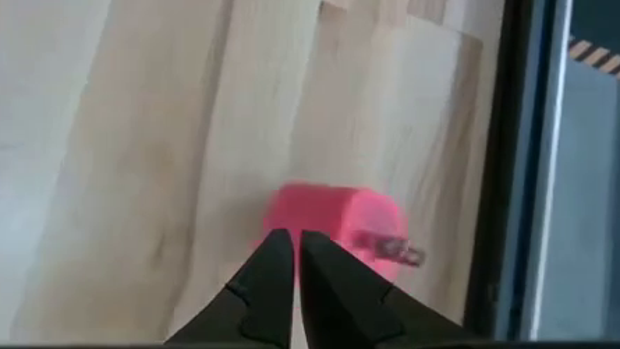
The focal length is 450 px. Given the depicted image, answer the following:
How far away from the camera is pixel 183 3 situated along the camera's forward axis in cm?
19.0

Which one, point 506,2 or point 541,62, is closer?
point 541,62

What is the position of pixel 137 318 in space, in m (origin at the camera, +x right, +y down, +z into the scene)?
(-0.066, 0.055, 0.168)

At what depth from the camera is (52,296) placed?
0.522 feet

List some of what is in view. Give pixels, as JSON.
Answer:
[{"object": "small pink cube", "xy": [330, 229]}]

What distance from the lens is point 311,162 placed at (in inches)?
7.88

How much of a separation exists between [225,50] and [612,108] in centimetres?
148.3

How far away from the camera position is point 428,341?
0.199 ft

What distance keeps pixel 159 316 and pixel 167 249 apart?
2.6cm

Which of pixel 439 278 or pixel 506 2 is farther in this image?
pixel 506 2

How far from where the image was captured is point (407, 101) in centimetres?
22.0

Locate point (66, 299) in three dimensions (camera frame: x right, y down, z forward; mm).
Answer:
(-91, 47, 161)

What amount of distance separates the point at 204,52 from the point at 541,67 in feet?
0.517

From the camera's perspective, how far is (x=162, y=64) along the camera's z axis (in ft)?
0.602

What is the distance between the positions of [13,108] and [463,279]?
0.206 meters

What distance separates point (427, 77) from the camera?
225 mm

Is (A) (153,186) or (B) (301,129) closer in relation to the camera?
(A) (153,186)

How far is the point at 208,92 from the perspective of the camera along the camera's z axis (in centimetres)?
18.9
